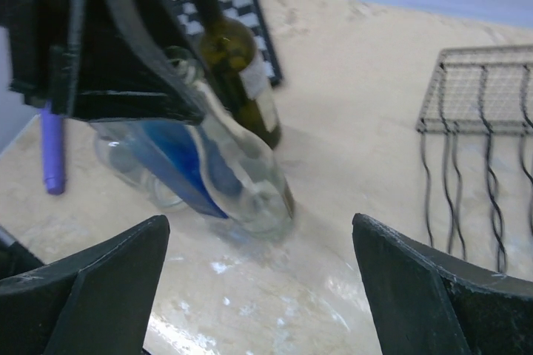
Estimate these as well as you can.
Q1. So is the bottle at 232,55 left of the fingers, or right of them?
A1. Left.

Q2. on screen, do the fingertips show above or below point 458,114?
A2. Below.

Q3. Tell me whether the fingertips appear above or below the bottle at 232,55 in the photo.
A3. Below.

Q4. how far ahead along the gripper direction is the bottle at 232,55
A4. 0.258 m.

